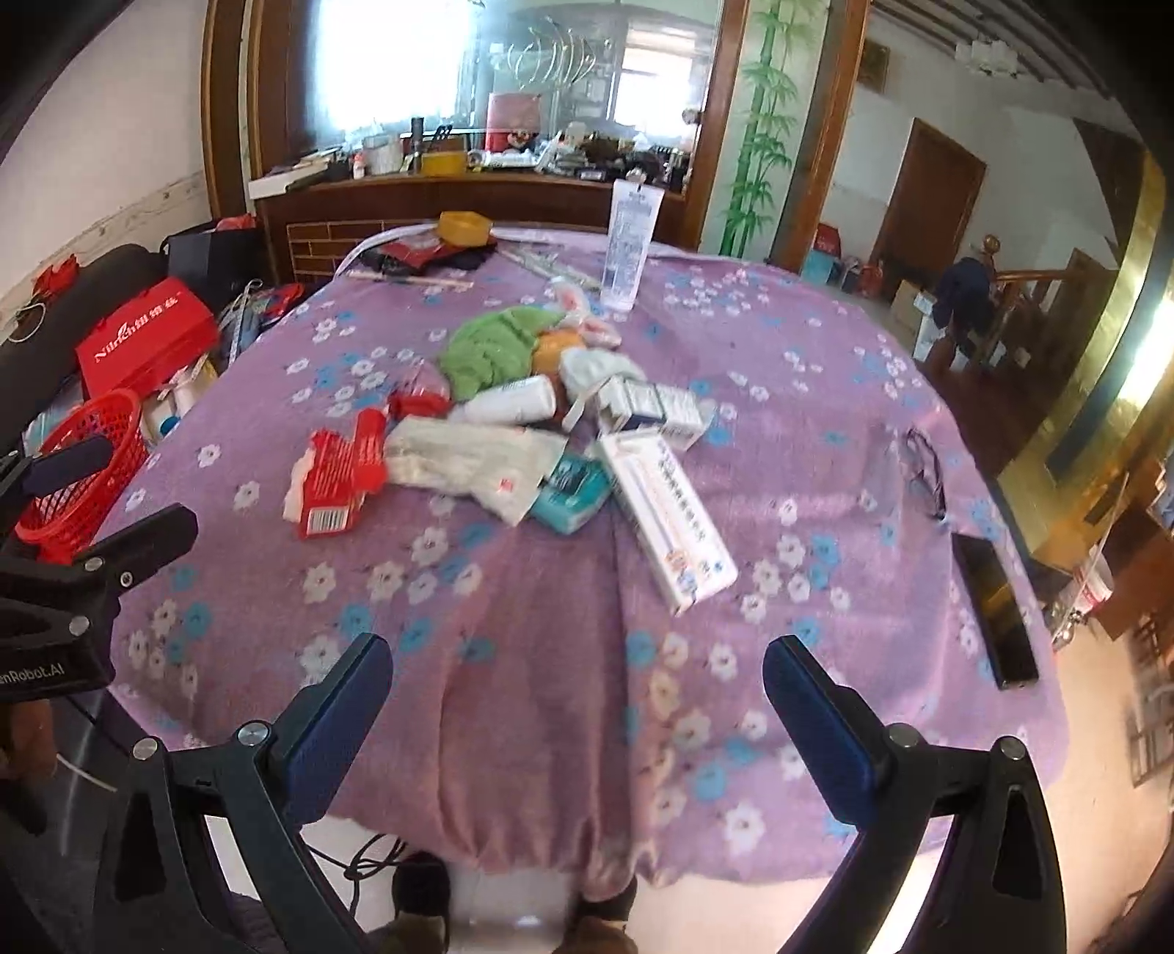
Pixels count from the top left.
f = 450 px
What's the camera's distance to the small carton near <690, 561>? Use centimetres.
25.6cm
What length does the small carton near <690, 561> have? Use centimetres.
11.2cm
